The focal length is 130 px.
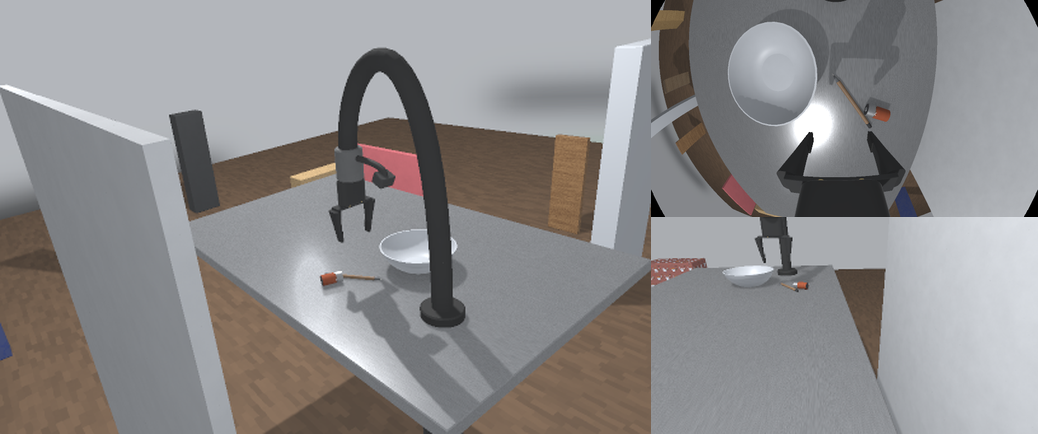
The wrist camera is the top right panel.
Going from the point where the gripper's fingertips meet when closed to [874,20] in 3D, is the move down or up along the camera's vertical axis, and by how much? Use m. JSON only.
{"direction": "up", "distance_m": 0.207}

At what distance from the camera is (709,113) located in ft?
0.841

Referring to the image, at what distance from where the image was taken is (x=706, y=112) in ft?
0.835

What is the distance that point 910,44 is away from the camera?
0.221 meters

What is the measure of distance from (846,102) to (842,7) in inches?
7.48

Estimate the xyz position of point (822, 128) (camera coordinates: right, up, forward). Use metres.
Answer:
(-0.049, -0.045, 0.287)

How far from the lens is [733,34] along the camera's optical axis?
18.7cm

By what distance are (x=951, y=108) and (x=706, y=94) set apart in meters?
0.974

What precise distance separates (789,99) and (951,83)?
26.66 inches

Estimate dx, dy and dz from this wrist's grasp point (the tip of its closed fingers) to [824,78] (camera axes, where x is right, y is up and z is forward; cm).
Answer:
(-3.3, 9.7, 6.3)

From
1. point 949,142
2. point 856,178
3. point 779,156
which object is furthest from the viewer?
point 949,142

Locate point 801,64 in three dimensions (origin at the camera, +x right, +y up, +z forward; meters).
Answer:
(-0.079, 0.081, 0.221)

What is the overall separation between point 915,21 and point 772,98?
13.34 inches

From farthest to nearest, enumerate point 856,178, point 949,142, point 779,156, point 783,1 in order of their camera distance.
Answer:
point 949,142 → point 779,156 → point 783,1 → point 856,178

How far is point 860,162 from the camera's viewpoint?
1.095 feet

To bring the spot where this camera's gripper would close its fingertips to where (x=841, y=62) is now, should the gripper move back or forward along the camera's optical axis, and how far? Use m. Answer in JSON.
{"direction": "forward", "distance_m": 0.052}

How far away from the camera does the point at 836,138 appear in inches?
11.78

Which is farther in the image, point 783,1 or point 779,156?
point 779,156

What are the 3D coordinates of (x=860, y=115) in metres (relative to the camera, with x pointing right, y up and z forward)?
(0.032, -0.015, 0.271)

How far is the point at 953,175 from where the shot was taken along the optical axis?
16.57 inches

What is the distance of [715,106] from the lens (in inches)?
9.84

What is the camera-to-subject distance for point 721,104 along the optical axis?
250 mm

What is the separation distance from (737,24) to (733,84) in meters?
0.145

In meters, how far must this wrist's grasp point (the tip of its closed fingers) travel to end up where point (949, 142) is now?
0.628

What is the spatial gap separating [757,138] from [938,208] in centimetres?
94.1

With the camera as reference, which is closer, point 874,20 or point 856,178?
point 856,178
